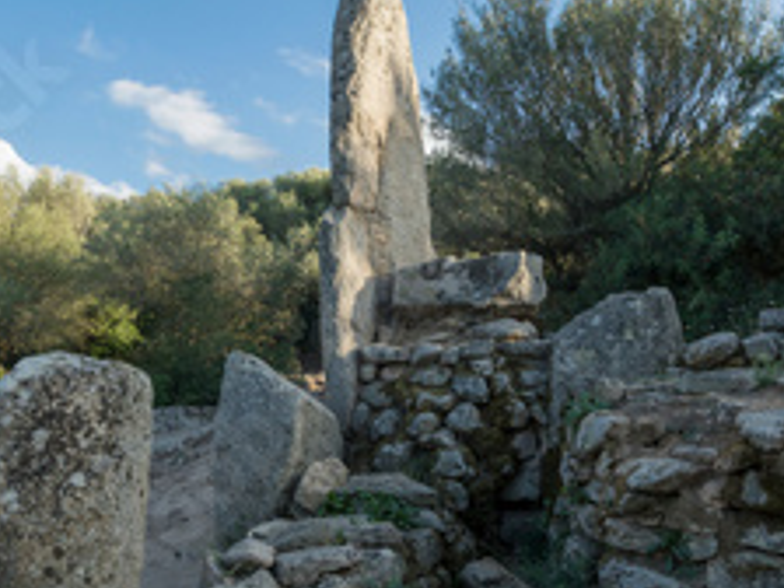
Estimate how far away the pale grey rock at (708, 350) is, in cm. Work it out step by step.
Endpoints: (681, 360), (742, 341)
True span ≈ 39.4 cm
Span in pixels = √((742 − 681)² + (360 − 341)²) = 64 px
Focal length ≈ 690 px
Distance = focal length × true span ÷ span in pixels = 690 × 39.4 ÷ 64 = 424.8 cm
